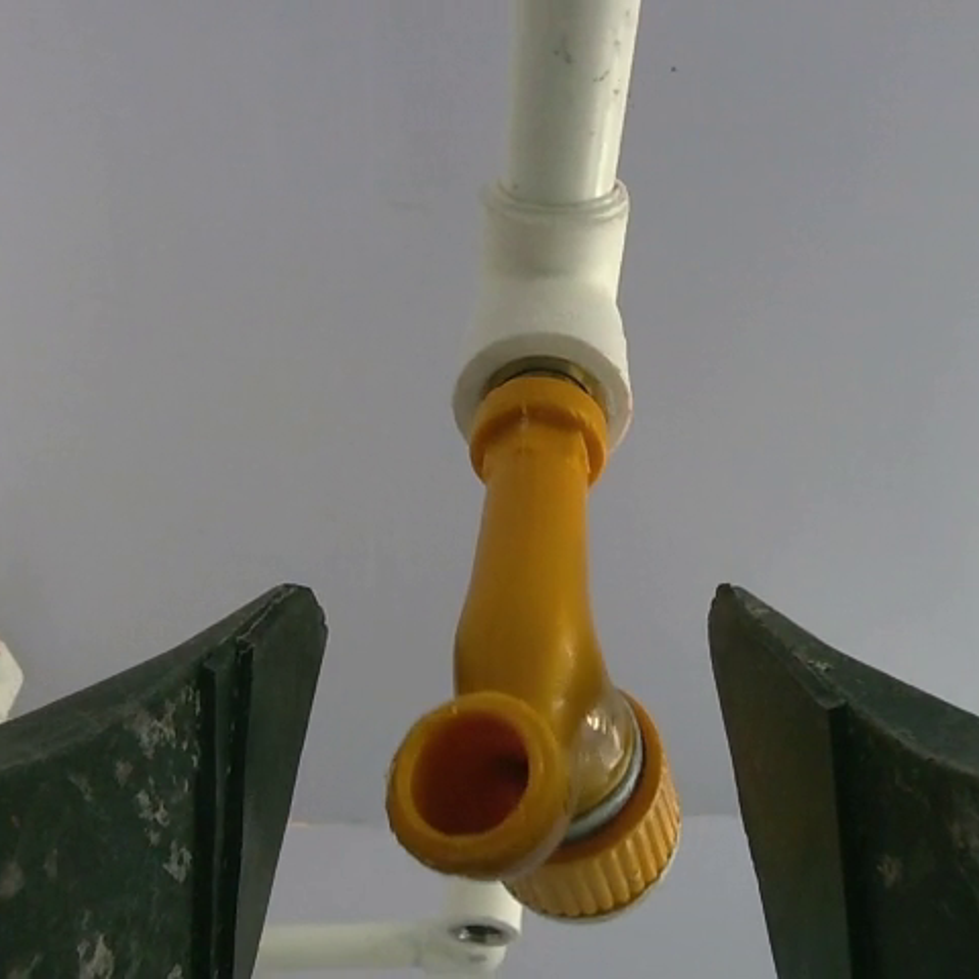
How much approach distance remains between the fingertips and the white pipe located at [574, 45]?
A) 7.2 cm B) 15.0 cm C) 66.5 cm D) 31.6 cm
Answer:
A)
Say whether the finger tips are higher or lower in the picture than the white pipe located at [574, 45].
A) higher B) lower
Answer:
B)
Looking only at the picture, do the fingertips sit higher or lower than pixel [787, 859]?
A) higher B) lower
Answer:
A)
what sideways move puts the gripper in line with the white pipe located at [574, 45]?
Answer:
right: 1.2 cm
